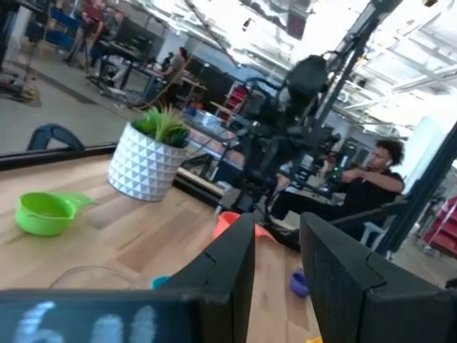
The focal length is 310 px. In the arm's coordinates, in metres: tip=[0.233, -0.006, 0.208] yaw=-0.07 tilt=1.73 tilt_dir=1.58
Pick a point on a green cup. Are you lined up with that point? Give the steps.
Green cup: at (48, 203)
Going straight down, the gripper lands: below the image
Error right in the image ≈ -0.226 m
Error up in the image ≈ 0.301 m
Image right, in the arm's axes = (cos(yaw), sin(yaw)) = (cos(-0.07), sin(-0.07)) = (0.998, -0.070)
Image up, in the arm's axes = (-sin(yaw), cos(yaw)) = (0.070, 0.998)
Move = error right × image right + error up × image up = -0.226 × (0.998, -0.070) + 0.301 × (0.070, 0.998) = (-0.204, 0.316) m
New position = tip + move = (0.233, -0.006) + (-0.204, 0.316) = (0.029, 0.310) m
Distance to move = √((-0.204)² + 0.316²) = 0.376 m
Lined up (within 0.02 m)? 0.376 ≥ 0.02, so no
